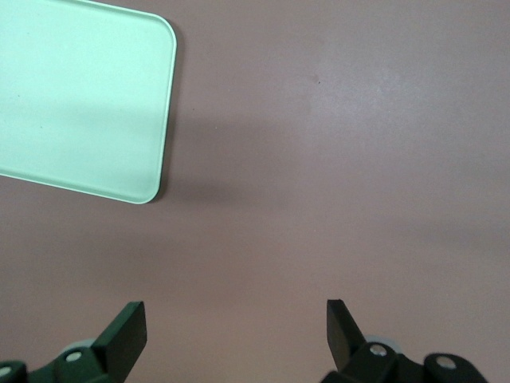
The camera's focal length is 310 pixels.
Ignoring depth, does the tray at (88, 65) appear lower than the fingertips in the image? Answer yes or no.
no
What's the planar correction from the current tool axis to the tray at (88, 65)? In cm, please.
22.5 cm to the left, then 20.6 cm up
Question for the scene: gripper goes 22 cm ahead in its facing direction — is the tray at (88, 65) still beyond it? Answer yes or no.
yes
